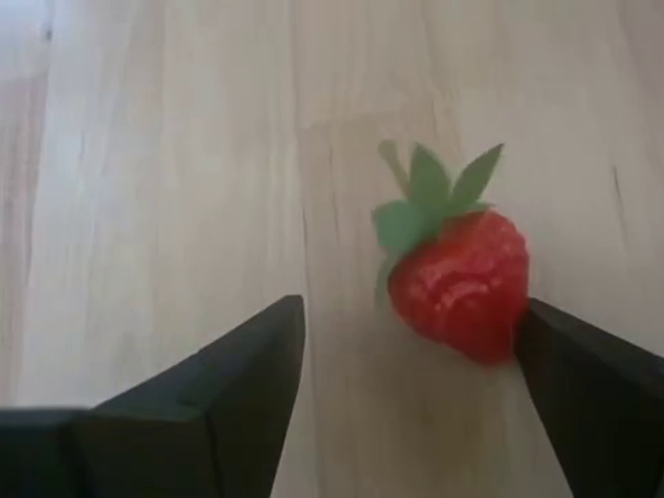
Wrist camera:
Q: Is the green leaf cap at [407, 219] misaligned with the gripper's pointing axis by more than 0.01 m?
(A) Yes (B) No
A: A
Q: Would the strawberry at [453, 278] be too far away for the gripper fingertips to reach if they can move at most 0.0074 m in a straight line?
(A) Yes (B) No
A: A
